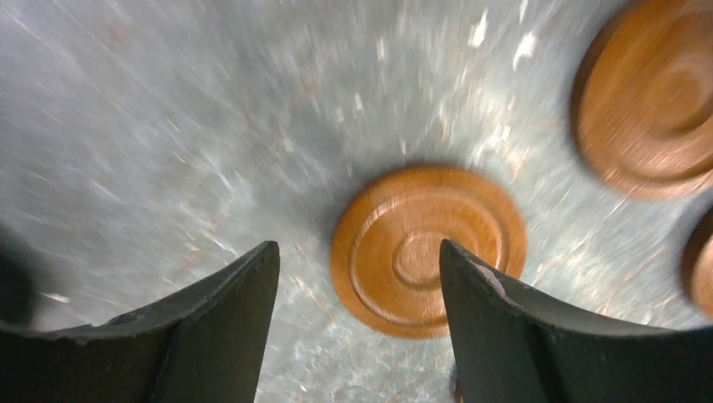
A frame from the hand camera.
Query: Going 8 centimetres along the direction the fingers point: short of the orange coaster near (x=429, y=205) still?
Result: No
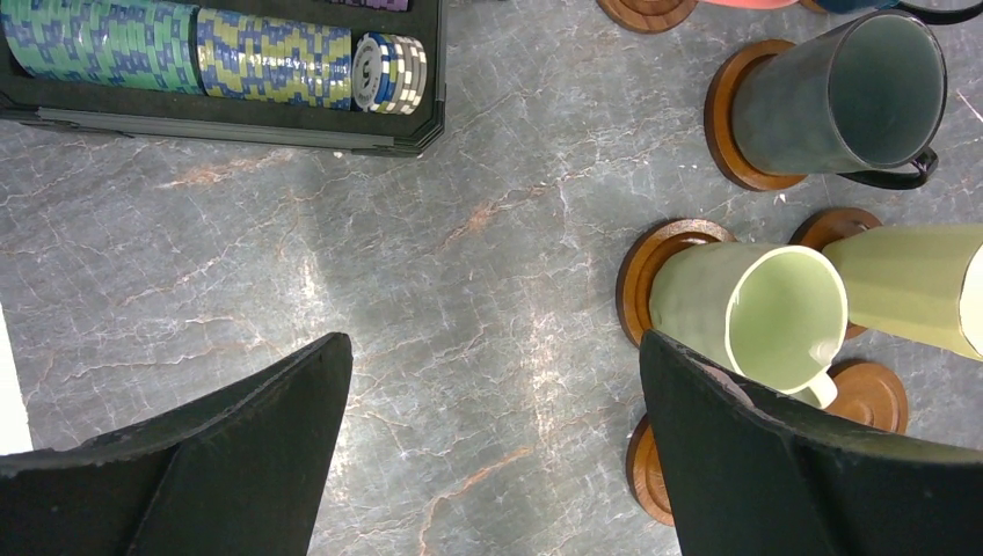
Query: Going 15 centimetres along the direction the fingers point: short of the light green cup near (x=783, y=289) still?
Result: No
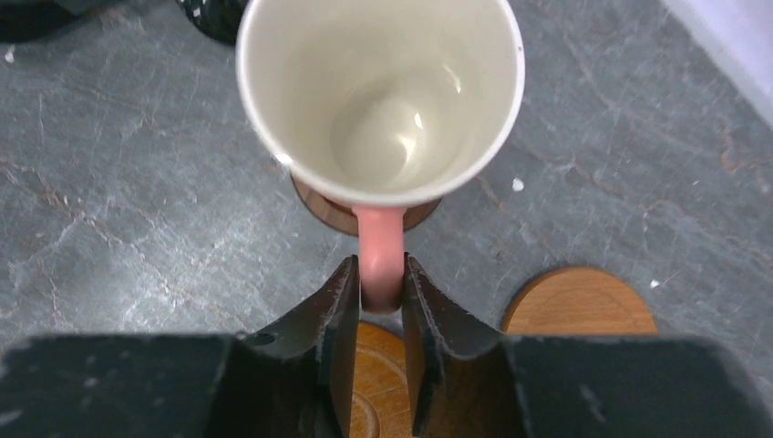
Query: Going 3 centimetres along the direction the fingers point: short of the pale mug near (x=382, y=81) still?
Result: Yes
